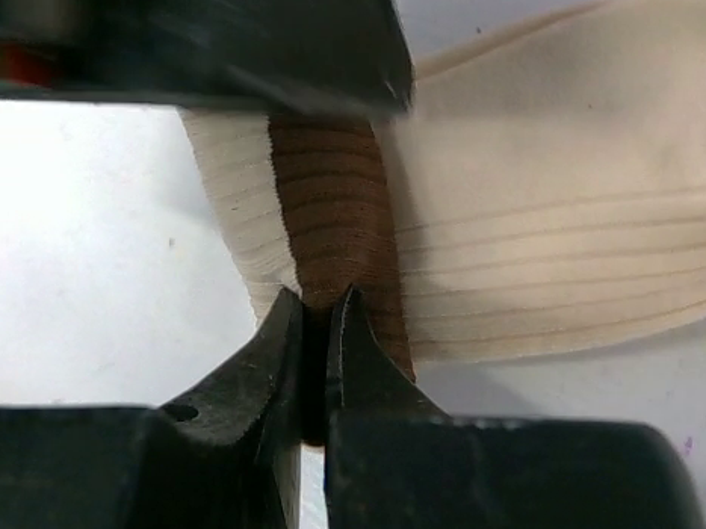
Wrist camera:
Q1. Say which is nearer to the lens: pixel (55, 328) or pixel (548, 44).
A1. pixel (548, 44)

Q2. Say which is nearer to the lens: pixel (111, 271) or pixel (425, 200).
A2. pixel (425, 200)

Q3. Say which is nearer to the lens: pixel (353, 192) or pixel (50, 213).
A3. pixel (353, 192)

Q4. Distance of pixel (691, 337) from the lens?
A4. 13.0cm

Q5. What's the 3D distance pixel (111, 271) to pixel (55, 328)?
A5. 3.9cm

